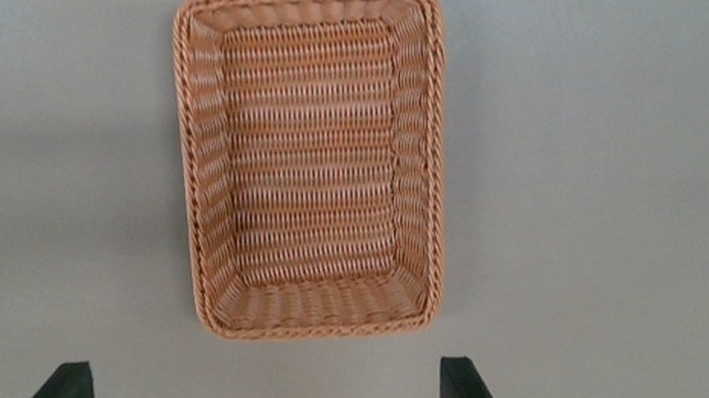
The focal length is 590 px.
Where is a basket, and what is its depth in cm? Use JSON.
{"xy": [311, 84], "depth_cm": 59.5}
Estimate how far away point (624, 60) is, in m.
0.589
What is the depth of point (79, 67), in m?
0.600
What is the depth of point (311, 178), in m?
0.615
